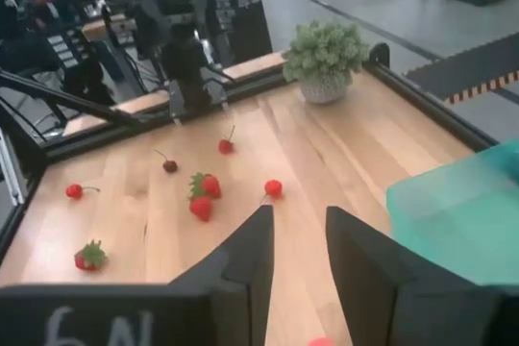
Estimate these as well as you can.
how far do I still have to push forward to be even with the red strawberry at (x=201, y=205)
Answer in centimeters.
29.8cm

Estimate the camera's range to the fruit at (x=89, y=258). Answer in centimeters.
41.0cm

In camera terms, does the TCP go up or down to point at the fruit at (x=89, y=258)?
down

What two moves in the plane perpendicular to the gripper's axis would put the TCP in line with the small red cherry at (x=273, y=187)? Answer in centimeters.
left 1.2cm, down 12.2cm

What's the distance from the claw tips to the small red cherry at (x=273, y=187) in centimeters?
33.5cm

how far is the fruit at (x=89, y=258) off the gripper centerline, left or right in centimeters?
left 25.4cm

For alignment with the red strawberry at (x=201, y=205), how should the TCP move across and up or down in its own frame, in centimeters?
left 11.3cm, down 14.2cm

